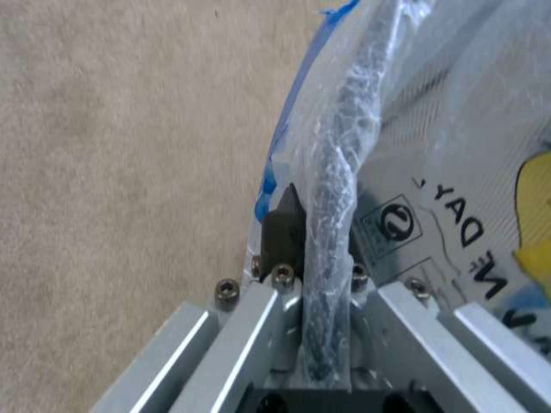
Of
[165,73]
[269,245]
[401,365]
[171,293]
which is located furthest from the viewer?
[165,73]

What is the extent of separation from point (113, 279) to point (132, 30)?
0.268 meters

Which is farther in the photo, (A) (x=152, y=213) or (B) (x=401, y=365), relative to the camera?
(A) (x=152, y=213)

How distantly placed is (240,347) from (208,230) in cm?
31.5

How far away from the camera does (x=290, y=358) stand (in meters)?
0.103

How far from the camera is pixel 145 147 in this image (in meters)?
0.380

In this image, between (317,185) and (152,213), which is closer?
(317,185)

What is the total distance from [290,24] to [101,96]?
0.300 m

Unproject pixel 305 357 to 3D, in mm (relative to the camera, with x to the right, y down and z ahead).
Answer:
(11, 41, 102)

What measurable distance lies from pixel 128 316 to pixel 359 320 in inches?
12.94

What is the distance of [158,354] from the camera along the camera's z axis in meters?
0.074

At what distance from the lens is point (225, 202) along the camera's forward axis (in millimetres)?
390

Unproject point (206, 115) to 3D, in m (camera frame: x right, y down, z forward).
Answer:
(-0.100, -0.101, 0.406)

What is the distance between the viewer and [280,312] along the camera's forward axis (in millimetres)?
97

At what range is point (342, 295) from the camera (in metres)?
0.099

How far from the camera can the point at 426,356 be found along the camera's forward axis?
7.2 cm

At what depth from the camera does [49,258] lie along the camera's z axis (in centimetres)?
33.5

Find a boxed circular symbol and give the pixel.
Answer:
[396,222]
